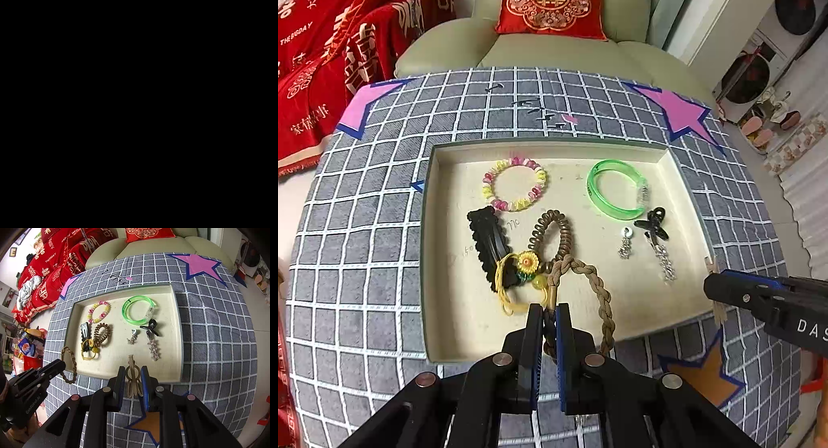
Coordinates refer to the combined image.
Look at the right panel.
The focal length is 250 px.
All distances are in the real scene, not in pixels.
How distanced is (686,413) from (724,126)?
7.207ft

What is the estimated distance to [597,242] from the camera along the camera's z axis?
24.9 centimetres

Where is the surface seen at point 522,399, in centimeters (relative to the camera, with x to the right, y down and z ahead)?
(-0.9, 4.9, 5.7)

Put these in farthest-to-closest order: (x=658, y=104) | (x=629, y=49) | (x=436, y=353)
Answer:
1. (x=629, y=49)
2. (x=658, y=104)
3. (x=436, y=353)

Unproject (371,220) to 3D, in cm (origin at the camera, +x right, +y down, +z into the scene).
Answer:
(-19.9, -0.9, 21.8)

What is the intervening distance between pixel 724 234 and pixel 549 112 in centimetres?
30.4

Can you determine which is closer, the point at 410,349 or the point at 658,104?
the point at 410,349

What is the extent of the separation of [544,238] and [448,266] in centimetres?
9.6

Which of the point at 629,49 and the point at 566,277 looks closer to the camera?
the point at 566,277

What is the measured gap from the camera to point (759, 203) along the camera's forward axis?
36.0cm

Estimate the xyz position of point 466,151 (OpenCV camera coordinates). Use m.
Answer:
(-0.094, -0.080, 0.251)

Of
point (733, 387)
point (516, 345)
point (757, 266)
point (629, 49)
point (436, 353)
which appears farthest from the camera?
point (629, 49)

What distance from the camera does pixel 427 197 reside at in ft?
0.691

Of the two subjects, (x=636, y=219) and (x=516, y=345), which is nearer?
(x=516, y=345)

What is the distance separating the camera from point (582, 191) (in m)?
0.275

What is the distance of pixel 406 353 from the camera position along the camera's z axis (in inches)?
6.72

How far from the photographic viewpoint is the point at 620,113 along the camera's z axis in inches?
14.36

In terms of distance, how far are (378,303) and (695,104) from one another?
66.4cm

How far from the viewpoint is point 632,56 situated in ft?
2.433

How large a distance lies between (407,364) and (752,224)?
51.6 centimetres

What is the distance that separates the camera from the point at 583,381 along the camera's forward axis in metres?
0.065

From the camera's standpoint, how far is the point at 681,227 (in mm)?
283

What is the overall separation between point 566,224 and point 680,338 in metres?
0.175
